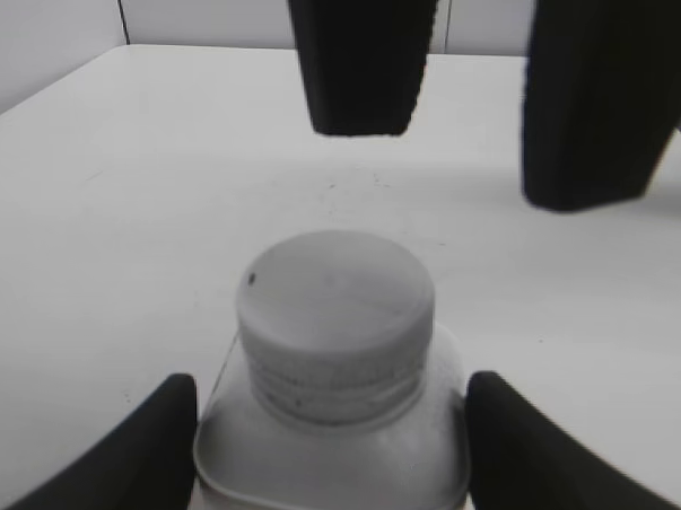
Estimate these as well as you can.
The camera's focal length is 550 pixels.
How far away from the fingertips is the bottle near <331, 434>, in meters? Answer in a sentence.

The distance from the fingertips to the bottle near <331, 434> is 0.022 m.

